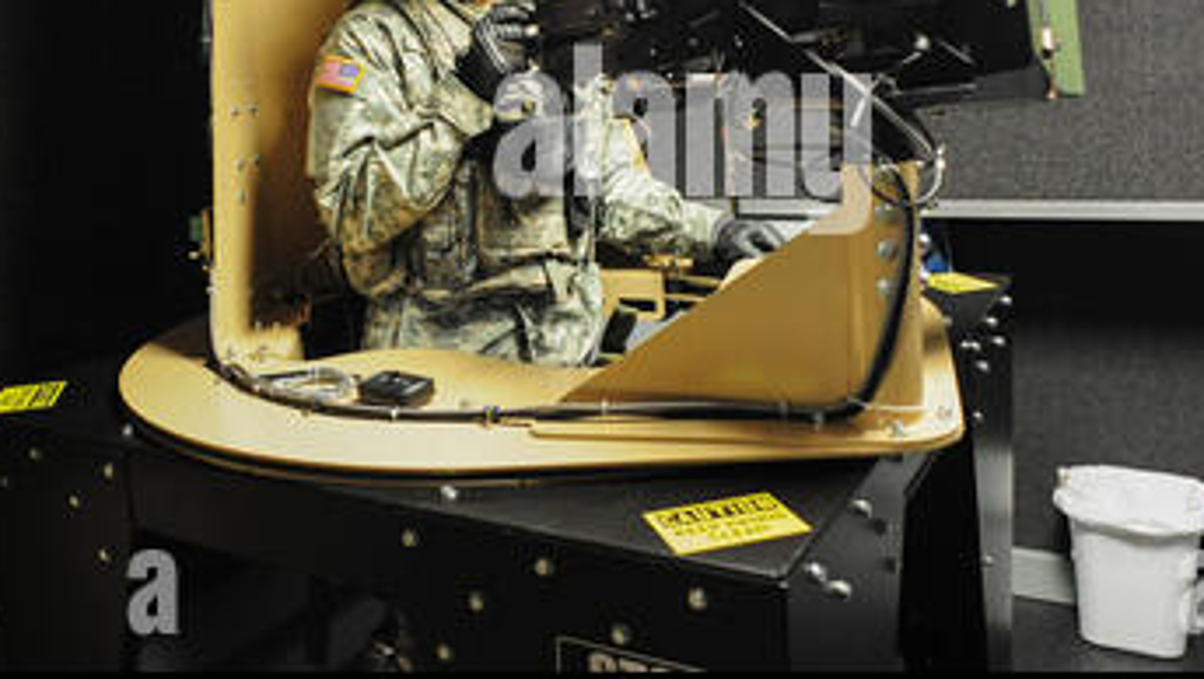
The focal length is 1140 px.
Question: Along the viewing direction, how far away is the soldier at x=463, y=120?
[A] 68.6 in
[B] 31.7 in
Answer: A

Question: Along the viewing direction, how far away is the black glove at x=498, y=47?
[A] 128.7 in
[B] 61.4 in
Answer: B

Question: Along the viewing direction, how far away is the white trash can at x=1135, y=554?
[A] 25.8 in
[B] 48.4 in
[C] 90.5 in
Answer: C

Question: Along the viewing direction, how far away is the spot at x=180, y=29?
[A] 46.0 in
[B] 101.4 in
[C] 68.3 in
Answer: B

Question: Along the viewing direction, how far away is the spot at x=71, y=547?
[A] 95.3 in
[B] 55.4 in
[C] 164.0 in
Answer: B

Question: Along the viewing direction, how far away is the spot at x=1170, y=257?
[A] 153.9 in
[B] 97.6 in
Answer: B

